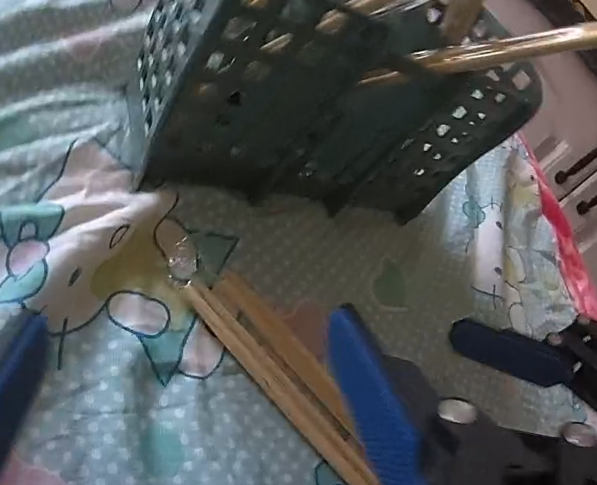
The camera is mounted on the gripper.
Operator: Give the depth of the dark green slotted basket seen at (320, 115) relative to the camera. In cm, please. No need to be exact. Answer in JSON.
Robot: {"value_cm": 18}
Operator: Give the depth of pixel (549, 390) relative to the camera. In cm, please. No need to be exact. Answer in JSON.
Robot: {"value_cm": 29}
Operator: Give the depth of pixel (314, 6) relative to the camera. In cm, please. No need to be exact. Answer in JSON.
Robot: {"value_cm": 13}
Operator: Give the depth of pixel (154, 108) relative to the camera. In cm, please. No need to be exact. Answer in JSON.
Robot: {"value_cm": 17}
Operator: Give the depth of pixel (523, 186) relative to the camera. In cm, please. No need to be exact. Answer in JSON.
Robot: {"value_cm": 44}
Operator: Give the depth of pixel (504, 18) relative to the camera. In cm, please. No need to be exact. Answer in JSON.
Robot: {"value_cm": 63}
